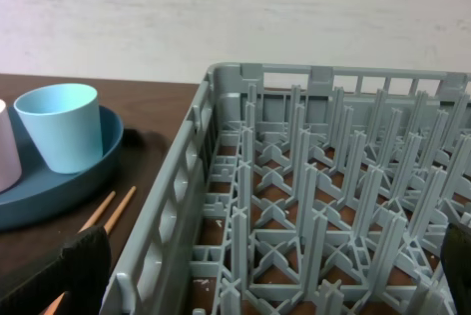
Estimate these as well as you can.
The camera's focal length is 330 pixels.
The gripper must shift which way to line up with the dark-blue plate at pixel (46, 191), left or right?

Left.

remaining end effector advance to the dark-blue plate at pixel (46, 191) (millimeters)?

Roughly 156 millimeters.

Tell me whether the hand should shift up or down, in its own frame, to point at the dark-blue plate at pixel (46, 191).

Down.

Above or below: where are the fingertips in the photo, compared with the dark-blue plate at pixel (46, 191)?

Below.

